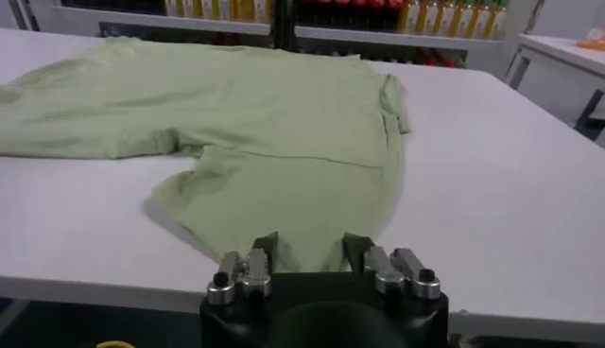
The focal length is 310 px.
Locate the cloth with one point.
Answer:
(254, 113)

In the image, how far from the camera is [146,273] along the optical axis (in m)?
0.235

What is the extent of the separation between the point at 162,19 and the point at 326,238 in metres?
1.413

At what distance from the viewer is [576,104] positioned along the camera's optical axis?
2.156 metres

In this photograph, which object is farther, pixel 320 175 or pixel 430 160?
pixel 430 160

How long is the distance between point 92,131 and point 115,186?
4.26 inches

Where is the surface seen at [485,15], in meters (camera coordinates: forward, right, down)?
(1.385, 0.800, -0.722)

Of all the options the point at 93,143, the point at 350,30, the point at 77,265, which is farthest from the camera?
the point at 350,30

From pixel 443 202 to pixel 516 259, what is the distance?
0.268ft

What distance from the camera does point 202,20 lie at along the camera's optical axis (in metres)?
1.337

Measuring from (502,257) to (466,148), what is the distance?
19.2cm

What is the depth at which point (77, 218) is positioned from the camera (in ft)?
0.885

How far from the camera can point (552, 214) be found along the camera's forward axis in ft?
1.069

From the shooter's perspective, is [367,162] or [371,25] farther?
[371,25]

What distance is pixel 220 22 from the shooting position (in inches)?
52.85

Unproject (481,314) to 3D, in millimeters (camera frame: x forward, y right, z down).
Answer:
(229, 129, 100)

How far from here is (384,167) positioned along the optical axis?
364mm

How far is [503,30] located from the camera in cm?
138.0
